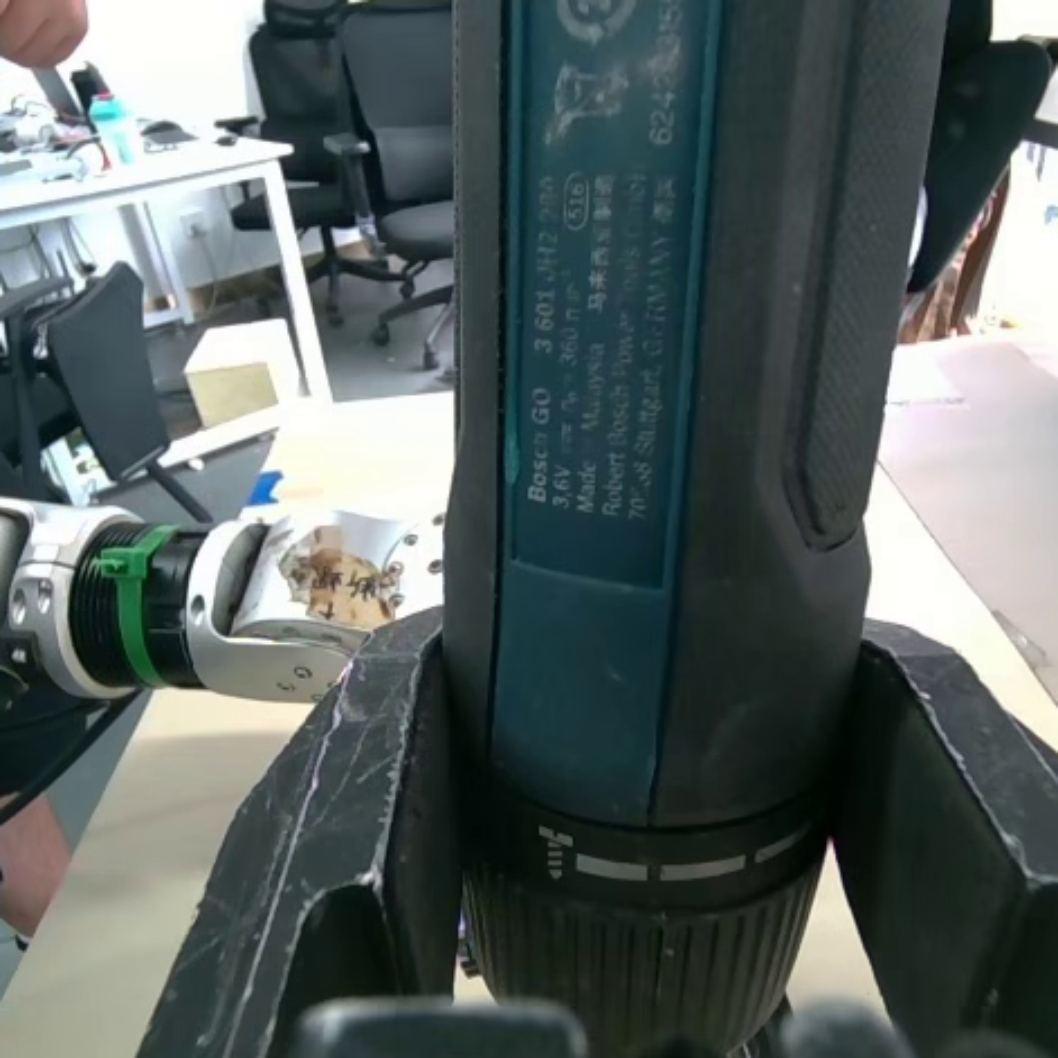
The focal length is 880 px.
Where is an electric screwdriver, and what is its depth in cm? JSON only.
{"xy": [688, 174], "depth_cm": 5.7}
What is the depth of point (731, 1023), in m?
0.082
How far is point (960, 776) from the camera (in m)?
0.062
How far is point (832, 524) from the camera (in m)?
0.066
